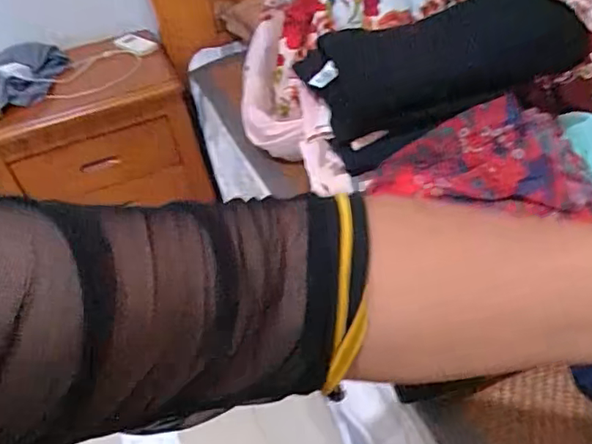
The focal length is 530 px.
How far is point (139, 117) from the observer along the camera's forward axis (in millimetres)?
1409

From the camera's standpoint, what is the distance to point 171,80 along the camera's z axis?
1367 millimetres

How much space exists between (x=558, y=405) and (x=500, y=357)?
421mm

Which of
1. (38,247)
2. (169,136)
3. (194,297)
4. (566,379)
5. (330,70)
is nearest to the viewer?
(38,247)

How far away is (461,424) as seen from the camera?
1.910 feet

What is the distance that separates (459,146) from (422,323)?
1.421 ft

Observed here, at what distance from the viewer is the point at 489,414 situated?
0.57 meters

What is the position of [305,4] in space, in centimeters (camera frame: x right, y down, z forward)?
(1.9, -39.5, 96.1)

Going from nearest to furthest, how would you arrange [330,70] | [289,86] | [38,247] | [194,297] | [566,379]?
[38,247] → [194,297] → [566,379] → [330,70] → [289,86]

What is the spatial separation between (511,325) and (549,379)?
41.9cm

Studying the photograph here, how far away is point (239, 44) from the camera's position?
141.5 cm

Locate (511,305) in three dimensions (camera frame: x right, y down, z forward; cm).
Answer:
(9.6, 3.7, 23.0)

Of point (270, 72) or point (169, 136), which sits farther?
point (169, 136)

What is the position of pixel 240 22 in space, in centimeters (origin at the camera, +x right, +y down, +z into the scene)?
(-13.7, -50.2, 134.0)

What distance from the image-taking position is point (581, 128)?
2.401 feet

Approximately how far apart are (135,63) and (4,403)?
55.08 inches

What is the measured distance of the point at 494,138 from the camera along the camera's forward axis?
61.2cm

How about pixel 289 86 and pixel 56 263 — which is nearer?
pixel 56 263

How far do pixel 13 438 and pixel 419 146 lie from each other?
532 mm

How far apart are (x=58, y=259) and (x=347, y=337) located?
120mm

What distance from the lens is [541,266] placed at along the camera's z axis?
0.23m

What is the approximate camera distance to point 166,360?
8.37 inches

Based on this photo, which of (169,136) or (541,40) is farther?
(169,136)
